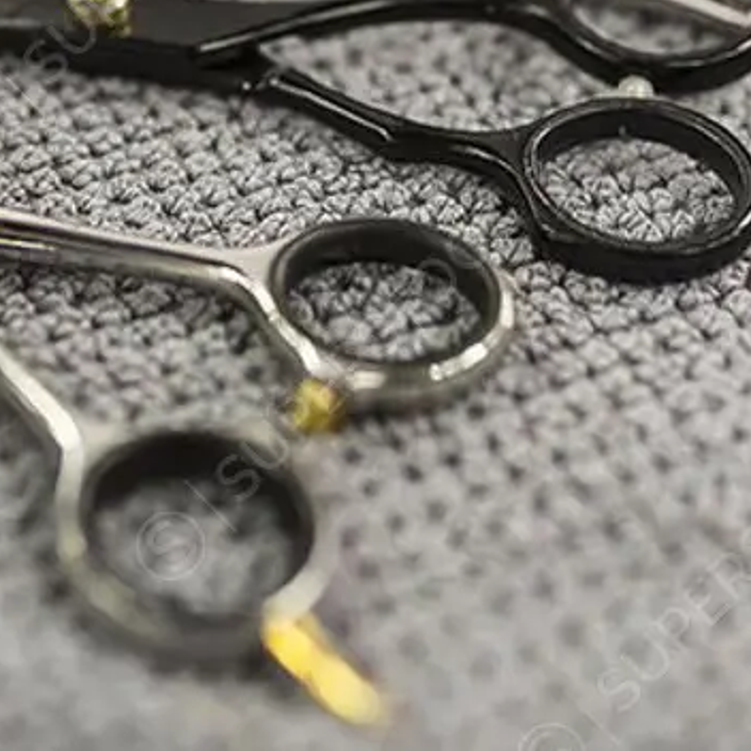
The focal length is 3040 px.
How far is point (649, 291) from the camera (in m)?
0.35
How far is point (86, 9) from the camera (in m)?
0.38
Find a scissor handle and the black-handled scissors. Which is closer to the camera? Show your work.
Scissor handle: at (161, 583), depth ≈ 31.7 cm
Black-handled scissors: at (404, 137), depth ≈ 36.4 cm
Depths: 31.7 < 36.4
Answer: scissor handle
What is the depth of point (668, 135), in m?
0.36
